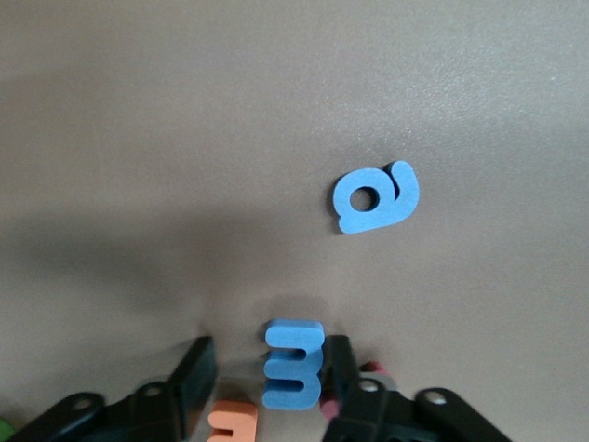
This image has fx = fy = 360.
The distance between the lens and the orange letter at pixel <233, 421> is 149 mm.
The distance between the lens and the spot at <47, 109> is 141 mm.
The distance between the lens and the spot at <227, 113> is 142 mm.
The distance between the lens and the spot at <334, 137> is 143 mm.
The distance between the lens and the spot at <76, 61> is 139 mm.
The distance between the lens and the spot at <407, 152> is 144 mm.
